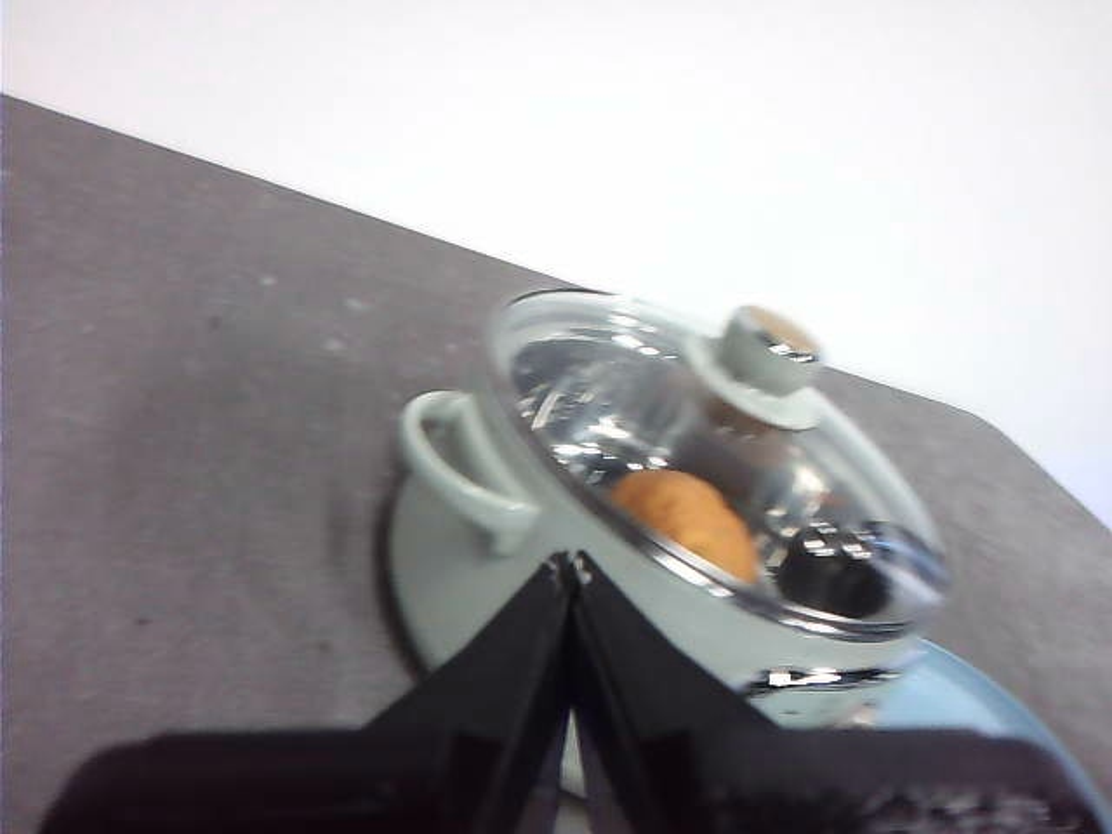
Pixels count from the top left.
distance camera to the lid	421mm.
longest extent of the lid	229mm.
